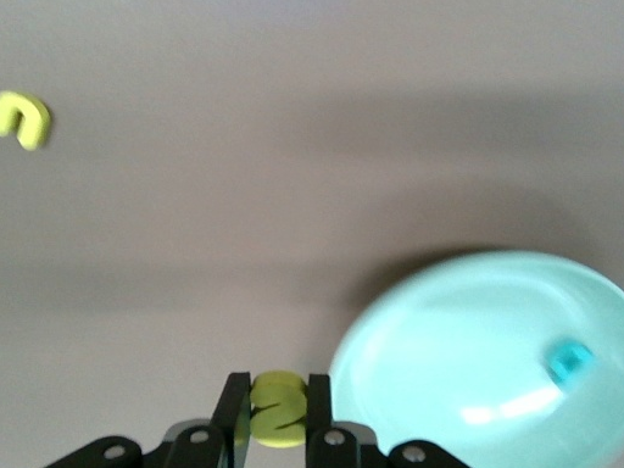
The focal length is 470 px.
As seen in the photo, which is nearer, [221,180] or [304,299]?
[221,180]

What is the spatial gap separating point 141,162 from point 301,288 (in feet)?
0.380

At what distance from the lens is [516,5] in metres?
0.222

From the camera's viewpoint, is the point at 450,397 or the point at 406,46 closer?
the point at 406,46

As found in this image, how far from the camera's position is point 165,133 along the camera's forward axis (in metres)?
0.247

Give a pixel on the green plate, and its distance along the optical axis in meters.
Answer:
[492,363], 0.306 meters

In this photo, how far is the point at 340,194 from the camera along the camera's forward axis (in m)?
0.262

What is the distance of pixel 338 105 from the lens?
242 mm

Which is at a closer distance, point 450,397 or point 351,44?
point 351,44

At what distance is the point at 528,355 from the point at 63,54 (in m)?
0.319

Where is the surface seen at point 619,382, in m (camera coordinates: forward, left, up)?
(0.295, -0.194, -0.093)

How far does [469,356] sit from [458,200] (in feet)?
0.352

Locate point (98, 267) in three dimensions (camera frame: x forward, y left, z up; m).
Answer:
(0.280, 0.128, -0.020)

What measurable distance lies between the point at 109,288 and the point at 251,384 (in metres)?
0.171

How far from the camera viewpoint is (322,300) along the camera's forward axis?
0.950 ft

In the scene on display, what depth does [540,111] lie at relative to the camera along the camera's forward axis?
24.3 cm

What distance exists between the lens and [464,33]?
0.746ft

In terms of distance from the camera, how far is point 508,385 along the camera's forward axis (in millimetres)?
313
